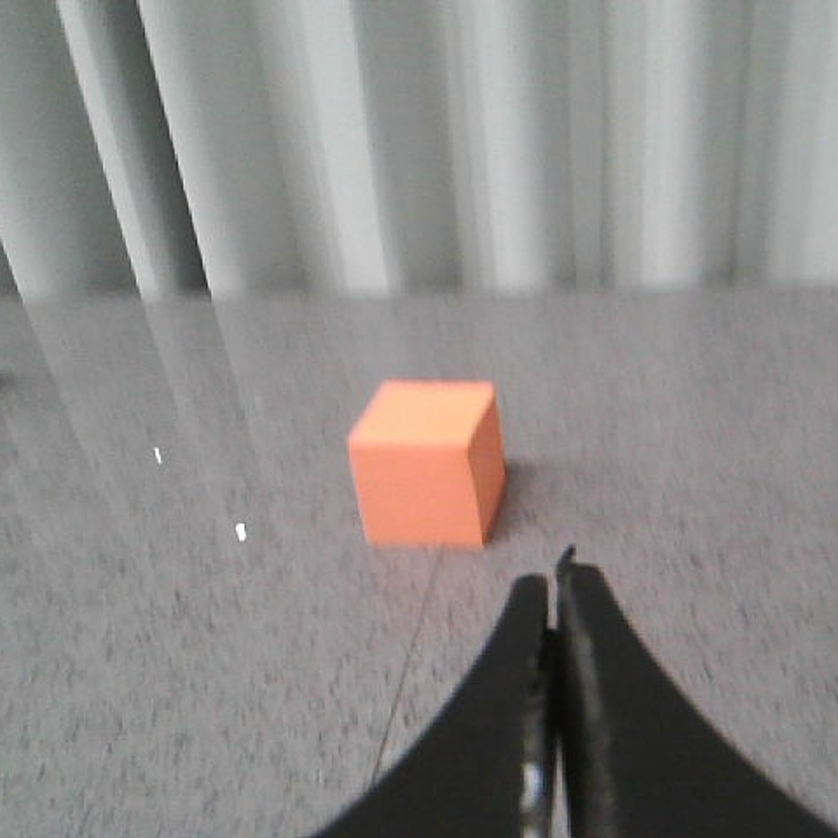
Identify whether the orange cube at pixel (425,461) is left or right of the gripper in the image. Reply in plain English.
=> The orange cube at pixel (425,461)? left.
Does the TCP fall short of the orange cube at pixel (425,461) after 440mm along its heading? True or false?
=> False.
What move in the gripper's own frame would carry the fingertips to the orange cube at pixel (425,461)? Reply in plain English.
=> You'd move 61mm left, 100mm down and 272mm forward.
